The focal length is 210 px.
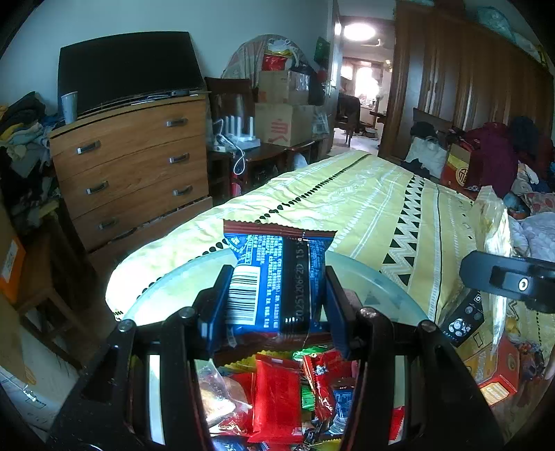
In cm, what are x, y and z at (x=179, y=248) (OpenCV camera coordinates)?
(-19.4, 5.7, 40.3)

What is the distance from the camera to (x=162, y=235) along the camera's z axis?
99.2cm

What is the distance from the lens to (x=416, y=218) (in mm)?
624

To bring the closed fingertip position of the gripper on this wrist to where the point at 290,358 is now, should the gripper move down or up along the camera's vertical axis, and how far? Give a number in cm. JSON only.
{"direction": "down", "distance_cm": 12.3}

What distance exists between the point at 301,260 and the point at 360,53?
5.206 m

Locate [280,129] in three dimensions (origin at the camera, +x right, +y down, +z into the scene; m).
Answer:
(0.043, -0.657, 1.444)

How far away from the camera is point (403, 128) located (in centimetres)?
159.8

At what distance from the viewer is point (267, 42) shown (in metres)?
1.290

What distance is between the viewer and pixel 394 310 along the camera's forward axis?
0.668ft

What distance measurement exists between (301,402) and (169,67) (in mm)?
1361

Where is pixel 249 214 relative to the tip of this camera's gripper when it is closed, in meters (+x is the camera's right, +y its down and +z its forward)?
(-0.061, -0.049, 0.394)

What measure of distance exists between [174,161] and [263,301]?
99.8 centimetres

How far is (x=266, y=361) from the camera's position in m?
0.195

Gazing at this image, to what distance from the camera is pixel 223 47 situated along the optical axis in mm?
1126

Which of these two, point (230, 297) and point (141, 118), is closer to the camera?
point (230, 297)

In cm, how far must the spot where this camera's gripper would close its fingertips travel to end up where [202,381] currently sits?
14.1

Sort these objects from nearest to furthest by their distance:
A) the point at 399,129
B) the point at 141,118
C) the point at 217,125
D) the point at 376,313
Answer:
the point at 376,313 → the point at 141,118 → the point at 217,125 → the point at 399,129

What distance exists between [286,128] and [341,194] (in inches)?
37.53

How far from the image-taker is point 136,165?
2.480ft

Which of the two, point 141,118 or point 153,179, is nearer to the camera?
point 141,118

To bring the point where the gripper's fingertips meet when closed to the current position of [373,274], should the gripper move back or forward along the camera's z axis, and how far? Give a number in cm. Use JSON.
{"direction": "forward", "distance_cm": 10.6}

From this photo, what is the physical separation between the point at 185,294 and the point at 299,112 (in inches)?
61.43

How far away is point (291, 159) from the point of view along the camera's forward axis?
62.19 inches

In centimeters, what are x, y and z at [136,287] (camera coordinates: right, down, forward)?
(-25.4, 12.3, 31.8)

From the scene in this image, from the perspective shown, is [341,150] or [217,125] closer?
[217,125]

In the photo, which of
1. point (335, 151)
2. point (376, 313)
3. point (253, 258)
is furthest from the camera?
point (335, 151)

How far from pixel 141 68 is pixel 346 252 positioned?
1.219m
